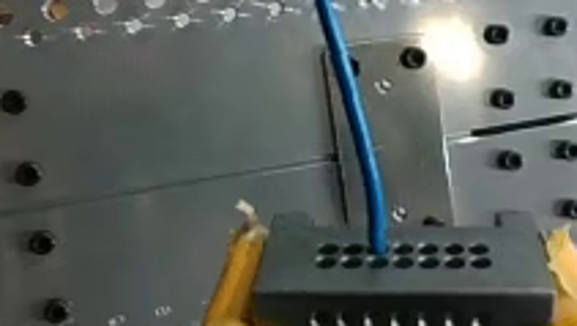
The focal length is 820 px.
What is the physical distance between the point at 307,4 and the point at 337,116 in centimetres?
5.1

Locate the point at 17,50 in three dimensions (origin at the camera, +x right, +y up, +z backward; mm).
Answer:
(-110, 46, -352)

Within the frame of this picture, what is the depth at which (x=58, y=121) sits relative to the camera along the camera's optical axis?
359mm

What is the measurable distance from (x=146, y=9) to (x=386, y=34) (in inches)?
4.11

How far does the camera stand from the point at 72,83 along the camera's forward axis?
1.170 feet

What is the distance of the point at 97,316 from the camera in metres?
0.373

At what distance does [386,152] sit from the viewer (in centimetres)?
37.2

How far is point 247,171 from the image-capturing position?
371 millimetres

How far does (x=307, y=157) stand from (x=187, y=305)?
85 millimetres

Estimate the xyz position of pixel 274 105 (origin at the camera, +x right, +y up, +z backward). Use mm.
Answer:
(-6, 26, -368)

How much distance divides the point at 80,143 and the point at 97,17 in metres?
0.053

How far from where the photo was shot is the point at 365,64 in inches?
14.33

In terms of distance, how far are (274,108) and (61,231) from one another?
0.342 feet

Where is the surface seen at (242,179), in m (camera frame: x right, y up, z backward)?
(-0.020, -0.007, -0.371)

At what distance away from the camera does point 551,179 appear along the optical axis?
0.387 metres

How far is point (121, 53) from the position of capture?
0.357m

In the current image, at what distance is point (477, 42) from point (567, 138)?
0.066m

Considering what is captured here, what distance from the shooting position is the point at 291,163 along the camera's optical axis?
0.372 metres
